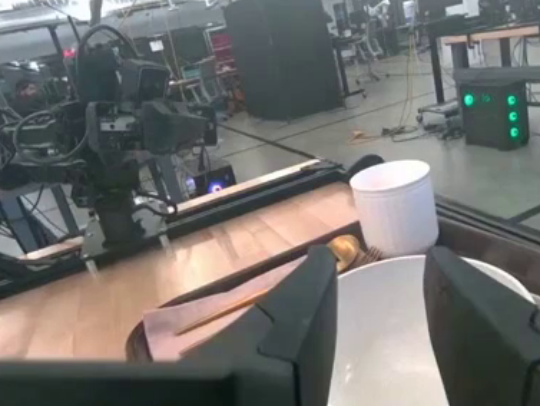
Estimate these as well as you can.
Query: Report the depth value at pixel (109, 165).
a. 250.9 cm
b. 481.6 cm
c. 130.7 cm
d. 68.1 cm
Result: d
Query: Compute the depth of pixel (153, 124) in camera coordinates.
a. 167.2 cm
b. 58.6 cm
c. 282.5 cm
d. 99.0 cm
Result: b
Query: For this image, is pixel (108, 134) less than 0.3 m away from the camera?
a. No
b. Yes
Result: a
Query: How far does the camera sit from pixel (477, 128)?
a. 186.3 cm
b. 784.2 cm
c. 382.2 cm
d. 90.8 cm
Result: c
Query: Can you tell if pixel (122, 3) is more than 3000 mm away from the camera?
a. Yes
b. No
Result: a
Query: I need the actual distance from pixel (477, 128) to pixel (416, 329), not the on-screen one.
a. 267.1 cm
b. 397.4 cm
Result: b
